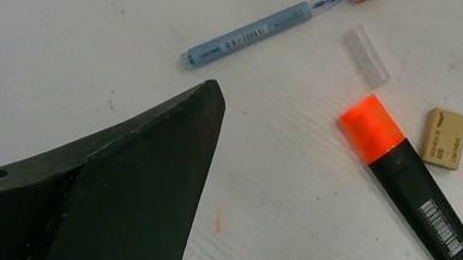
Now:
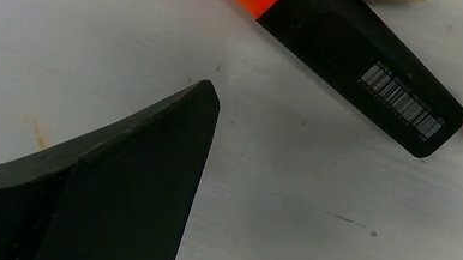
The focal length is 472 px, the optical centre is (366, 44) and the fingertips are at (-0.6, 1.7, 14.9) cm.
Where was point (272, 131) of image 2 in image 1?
[357, 241]
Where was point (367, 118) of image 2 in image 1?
[418, 237]
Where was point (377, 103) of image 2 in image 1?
[427, 225]
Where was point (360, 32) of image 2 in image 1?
[423, 180]
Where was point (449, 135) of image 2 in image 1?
out of view
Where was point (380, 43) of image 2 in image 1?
[432, 189]
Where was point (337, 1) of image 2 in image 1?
[412, 161]
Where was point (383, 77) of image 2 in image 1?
[432, 209]
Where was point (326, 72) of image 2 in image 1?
[400, 200]
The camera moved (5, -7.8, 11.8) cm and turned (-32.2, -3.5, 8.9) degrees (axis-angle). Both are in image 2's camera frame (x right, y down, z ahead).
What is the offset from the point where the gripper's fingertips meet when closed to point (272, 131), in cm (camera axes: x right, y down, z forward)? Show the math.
In image 1: (357, 241)
Lens distortion: small
With the camera's turn undone = (357, 241) rotated by (32.2, 3.5, -8.9) degrees = (395, -37)
Shift in y = -37 - 131 = -168 px
Pixels from centre = -37 - 44 = -81 px
Depth = (focal length · move down - pixels from centre · move ahead) / shift = (472 · (-7.8) - (-81) · 11.8) / (-168) = (-3681.6 - (-955.8)) / (-168) = -2725.8 / (-168) = 16.2 cm
Right of the camera = (x - centre x) · depth / focal length = (272 - 366) · 16.2 / 472 = -3.2 cm
Down from the camera = (y - centre y) · depth / focal length = (131 - 44) · 16.2 / 472 = 3.0 cm
From the fingertips = (right, down, depth) - fingertips = (-3.2, 3.0, 16.2) - (-0.6, 1.7, 14.9) = (-2.6, 1.3, 1.3) cm
Is that point where the fingertips would close? no
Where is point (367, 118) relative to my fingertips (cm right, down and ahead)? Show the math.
In image 1: (418, 237)
Lens distortion: small
With the camera's turn undone = (418, 237) rotated by (32.2, 3.5, -8.9) degrees = (452, -50)
Shift in y = -50 - 118 = -168 px
Pixels from centre = -50 - 44 = -94 px
Depth = (focal length · move down - pixels from centre · move ahead) / shift = (472 · (-7.8) - (-94) · 11.8) / (-168) = (-3681.6 - (-1109.2)) / (-168) = -2572.4 / (-168) = 15.3 cm
Right of the camera = (x - centre x) · depth / focal length = (367 - 366) · 15.3 / 472 = 0.0 cm
Down from the camera = (y - centre y) · depth / focal length = (118 - 44) · 15.3 / 472 = 2.4 cm
From the fingertips = (right, down, depth) - fingertips = (0.0, 2.4, 15.3) - (-0.6, 1.7, 14.9) = (0.6, 0.7, 0.4) cm
Is that point where the fingertips would close? yes
